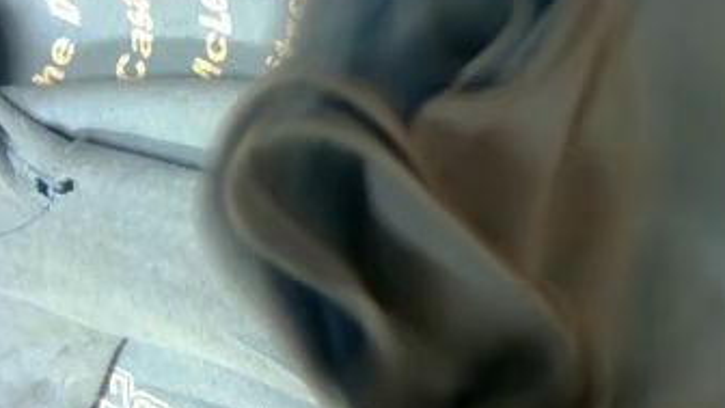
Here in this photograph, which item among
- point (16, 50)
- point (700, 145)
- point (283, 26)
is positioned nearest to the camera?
point (700, 145)

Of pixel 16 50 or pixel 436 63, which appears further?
pixel 16 50

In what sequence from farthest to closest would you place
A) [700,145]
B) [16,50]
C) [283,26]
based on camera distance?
[16,50], [283,26], [700,145]

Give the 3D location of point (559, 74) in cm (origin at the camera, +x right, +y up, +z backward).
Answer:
(4.2, 2.8, -14.7)

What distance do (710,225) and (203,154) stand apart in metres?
0.118

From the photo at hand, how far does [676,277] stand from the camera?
0.147 meters

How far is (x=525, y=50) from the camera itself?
0.148m

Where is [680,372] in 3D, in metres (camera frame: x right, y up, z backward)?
(0.071, -0.038, -0.148)

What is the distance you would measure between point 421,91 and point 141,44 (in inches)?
2.92

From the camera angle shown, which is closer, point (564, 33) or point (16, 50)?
point (564, 33)

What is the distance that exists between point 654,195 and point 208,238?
0.346 feet

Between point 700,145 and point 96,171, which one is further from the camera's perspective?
point 96,171

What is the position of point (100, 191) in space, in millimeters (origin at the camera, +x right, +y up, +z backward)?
(-64, 3, -181)

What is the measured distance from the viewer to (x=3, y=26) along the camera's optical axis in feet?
0.639

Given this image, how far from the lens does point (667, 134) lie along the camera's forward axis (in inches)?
5.74

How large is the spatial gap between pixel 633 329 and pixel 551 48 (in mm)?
64

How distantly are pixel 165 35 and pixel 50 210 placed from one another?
0.175 ft

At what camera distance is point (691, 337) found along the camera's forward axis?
14.7 cm

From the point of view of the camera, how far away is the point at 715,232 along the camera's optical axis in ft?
0.472

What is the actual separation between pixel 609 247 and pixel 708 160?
28 mm

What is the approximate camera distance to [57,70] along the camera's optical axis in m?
0.190

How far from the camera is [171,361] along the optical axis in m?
0.207

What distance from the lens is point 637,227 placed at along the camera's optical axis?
0.149 meters
